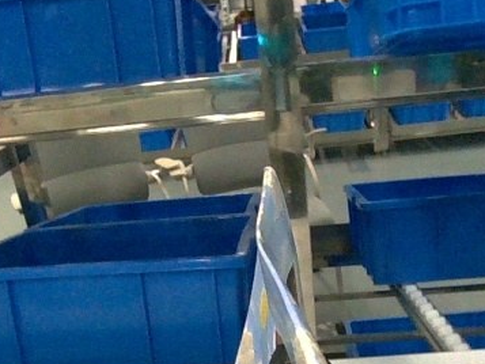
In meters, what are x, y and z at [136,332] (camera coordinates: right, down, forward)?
(-0.144, 0.205, 0.734)

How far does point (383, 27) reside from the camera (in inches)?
22.55

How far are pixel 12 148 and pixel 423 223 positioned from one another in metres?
0.954

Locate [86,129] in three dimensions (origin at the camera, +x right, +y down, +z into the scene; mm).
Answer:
(-177, -59, 637)

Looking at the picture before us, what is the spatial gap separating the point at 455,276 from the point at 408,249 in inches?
4.45

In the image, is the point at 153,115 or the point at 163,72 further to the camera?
the point at 163,72

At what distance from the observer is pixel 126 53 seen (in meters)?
0.860

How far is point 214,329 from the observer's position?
2.377ft

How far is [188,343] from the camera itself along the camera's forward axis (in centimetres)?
73.2

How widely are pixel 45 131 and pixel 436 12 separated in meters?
0.435

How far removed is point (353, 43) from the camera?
2.419 feet

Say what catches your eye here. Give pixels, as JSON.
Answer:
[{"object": "flower gift bag", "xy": [269, 259]}]

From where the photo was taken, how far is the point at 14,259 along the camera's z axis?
99.7 cm

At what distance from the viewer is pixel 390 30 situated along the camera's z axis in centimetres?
56.0

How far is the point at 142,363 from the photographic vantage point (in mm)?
740

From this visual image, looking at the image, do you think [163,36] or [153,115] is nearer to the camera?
[153,115]

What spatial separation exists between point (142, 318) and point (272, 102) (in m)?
0.350

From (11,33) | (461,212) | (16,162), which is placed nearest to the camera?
(11,33)
